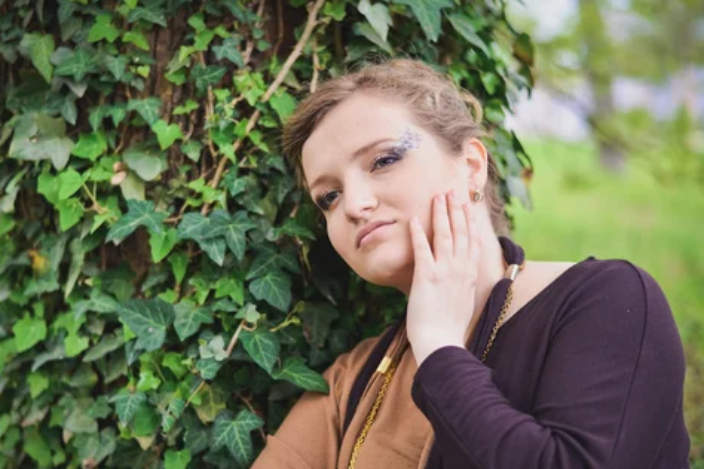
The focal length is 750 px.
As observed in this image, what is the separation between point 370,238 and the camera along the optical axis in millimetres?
1751

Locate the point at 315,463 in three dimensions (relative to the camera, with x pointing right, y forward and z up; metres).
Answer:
(-0.09, 1.91, -0.59)

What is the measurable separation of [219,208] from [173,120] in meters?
0.30

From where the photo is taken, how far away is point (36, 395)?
87.2 inches

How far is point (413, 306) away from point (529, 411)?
317 mm

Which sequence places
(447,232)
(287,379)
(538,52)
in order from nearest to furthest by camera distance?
(447,232) < (287,379) < (538,52)

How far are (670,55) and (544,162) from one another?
486 cm

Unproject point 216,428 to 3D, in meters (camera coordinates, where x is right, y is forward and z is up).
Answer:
(-0.37, 2.04, -0.53)

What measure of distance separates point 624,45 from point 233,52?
5891mm

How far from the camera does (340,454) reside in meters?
1.85

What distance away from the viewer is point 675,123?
4801 mm

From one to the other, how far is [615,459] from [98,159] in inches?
61.3

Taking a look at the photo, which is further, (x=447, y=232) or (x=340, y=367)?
(x=340, y=367)

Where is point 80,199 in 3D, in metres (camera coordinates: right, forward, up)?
(-0.77, 2.12, 0.10)

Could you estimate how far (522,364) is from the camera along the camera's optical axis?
1556 mm

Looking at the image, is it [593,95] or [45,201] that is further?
[593,95]

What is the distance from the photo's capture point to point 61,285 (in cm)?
219

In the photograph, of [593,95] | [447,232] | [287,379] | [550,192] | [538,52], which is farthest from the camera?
[550,192]

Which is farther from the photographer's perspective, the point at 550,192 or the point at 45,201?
the point at 550,192

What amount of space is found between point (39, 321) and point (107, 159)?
0.55m

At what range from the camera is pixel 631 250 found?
7959 mm

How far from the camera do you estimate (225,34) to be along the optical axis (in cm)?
209

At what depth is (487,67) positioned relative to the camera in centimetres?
239
